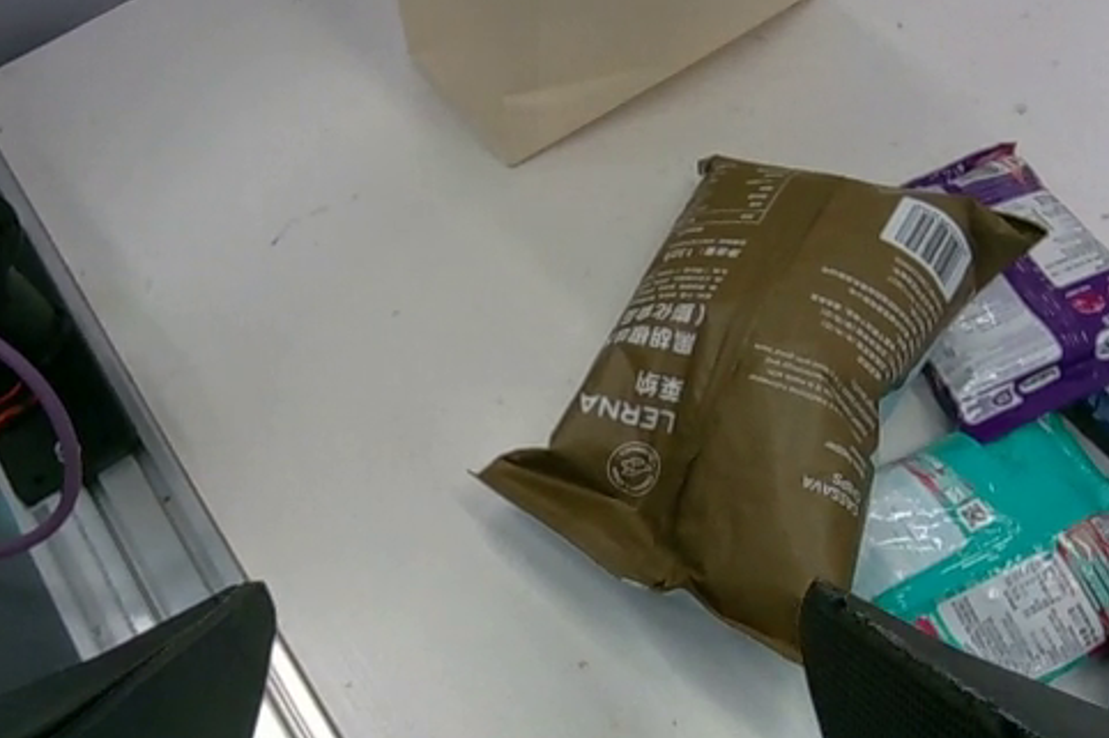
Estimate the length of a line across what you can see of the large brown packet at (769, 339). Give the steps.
Physical size ≈ 21.8 cm
Edges: (636, 581), (857, 180)
Size in pixels = √((857 - 636)² + (581 - 180)²) = 458 px
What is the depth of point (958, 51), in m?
0.576
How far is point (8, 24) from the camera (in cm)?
66.1
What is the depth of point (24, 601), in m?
0.473
